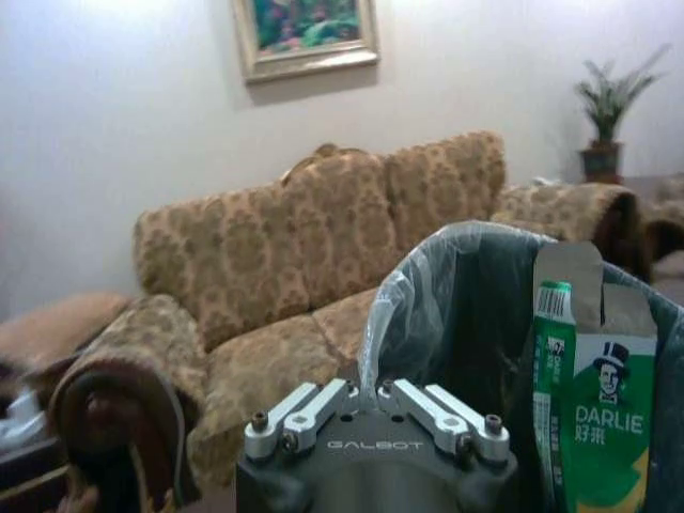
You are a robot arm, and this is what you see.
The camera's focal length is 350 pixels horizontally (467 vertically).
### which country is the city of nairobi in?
nairobi is in kenya.

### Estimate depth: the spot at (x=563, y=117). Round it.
9 ft

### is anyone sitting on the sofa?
no, it's empty

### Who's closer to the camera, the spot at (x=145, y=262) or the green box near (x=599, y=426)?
the green box near (x=599, y=426)

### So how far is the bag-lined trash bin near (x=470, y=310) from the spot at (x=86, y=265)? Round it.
7 ft

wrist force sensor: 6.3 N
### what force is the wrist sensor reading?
6.3 N

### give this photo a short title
a robot gripper beside a lined bin in a living room.

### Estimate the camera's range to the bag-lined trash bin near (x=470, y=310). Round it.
1 ft

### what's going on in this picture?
a gripper is in front of a patterned sofa, with an open toothpaste box in a bag-lined bin on the right, a framed picture on the wall and a potted plant in the back.

